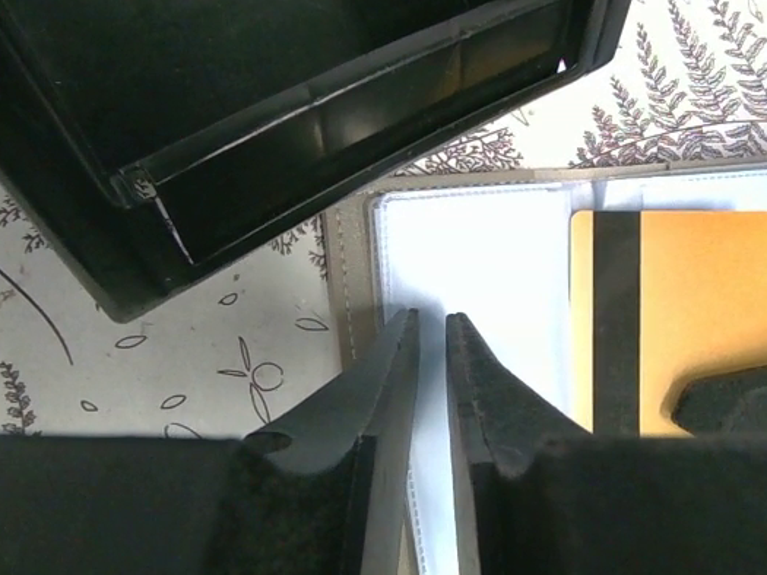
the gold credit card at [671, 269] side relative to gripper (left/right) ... Right.
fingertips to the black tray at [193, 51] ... 81 mm.
